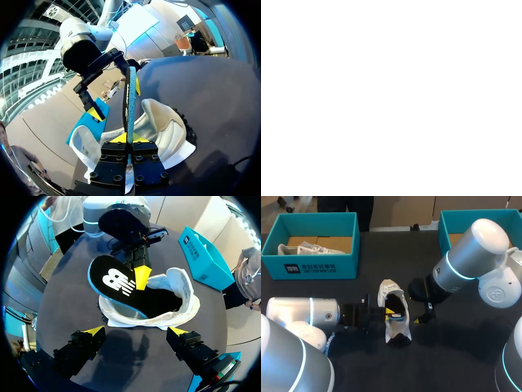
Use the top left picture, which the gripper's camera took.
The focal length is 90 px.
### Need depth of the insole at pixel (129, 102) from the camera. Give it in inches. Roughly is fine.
3

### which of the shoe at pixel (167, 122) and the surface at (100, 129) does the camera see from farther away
surface at (100, 129)

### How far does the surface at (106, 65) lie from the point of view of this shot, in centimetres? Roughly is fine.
16

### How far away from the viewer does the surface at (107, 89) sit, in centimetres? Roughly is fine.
250

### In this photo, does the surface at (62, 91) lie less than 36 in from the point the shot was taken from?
No

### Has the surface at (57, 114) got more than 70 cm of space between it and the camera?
Yes

